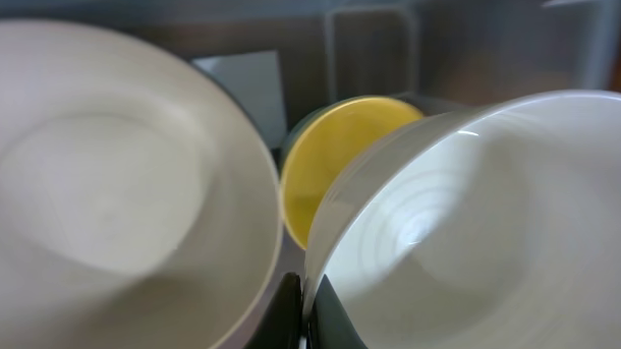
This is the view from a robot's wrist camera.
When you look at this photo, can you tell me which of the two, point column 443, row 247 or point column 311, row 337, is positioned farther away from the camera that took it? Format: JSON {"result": "point column 443, row 247"}
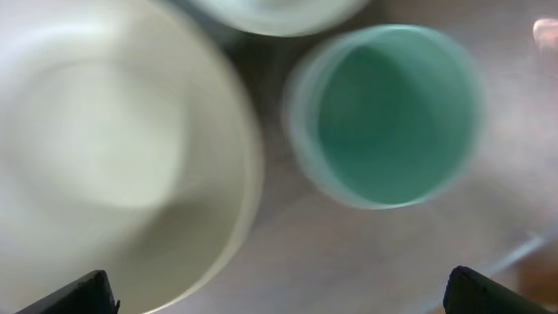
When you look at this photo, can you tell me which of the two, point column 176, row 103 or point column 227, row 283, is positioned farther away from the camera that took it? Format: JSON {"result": "point column 227, row 283"}
